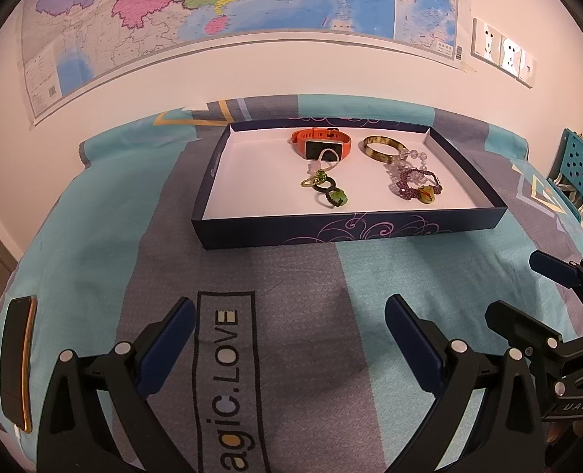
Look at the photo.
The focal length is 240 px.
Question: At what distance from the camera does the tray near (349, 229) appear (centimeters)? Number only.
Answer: 17.0

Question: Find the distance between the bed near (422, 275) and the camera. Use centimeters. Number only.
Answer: 15.8

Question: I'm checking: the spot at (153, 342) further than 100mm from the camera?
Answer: No.

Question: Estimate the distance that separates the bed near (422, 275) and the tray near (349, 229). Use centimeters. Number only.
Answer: 6.8

